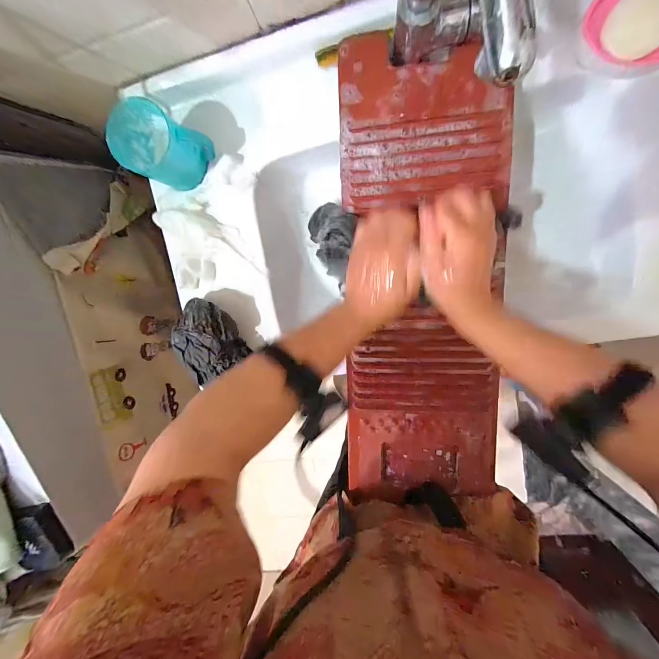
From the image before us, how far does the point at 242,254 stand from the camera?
1.485 feet

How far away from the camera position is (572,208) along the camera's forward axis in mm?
422

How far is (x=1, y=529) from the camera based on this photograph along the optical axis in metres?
0.354

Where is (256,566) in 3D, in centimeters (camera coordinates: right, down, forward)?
(-5.0, 16.1, 20.2)

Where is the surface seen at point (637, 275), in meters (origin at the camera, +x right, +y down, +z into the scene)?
(0.391, -0.069, 0.377)

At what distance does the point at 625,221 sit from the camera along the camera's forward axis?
382 mm

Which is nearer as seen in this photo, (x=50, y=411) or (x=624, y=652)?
(x=624, y=652)

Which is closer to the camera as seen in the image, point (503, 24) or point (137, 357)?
point (503, 24)

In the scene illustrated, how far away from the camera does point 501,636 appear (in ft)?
0.580

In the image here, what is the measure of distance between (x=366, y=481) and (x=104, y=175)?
0.635 meters

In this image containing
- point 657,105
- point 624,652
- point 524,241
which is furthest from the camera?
point 524,241

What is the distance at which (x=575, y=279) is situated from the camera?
0.424m

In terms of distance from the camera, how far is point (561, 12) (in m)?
0.337

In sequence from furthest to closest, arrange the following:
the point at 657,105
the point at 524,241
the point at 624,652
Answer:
the point at 524,241
the point at 657,105
the point at 624,652

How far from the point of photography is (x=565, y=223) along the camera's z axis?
0.432 meters

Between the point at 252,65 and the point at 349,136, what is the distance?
169mm

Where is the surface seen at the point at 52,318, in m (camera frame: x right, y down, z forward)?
(-0.370, -0.015, 0.396)

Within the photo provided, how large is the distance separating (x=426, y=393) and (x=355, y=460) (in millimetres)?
146

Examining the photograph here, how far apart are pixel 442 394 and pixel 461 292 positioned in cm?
15.9

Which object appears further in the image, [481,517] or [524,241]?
[524,241]

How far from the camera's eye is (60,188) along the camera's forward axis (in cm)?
41.9

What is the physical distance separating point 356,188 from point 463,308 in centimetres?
20.4

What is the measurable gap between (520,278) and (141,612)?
0.569m
